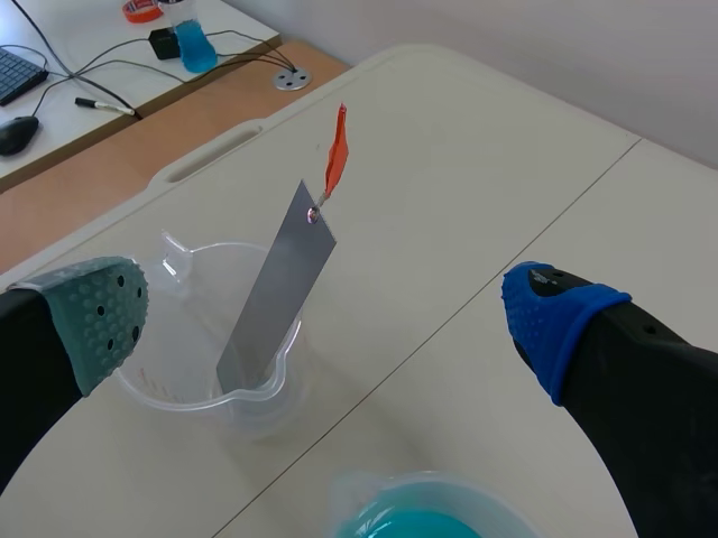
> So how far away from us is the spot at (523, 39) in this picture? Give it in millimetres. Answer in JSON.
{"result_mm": 557}
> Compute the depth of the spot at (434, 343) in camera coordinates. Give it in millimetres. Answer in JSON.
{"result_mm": 287}
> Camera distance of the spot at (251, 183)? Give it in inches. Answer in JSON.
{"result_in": 15.0}
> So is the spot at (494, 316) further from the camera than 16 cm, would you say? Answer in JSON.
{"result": true}
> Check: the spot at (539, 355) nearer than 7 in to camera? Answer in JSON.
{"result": true}
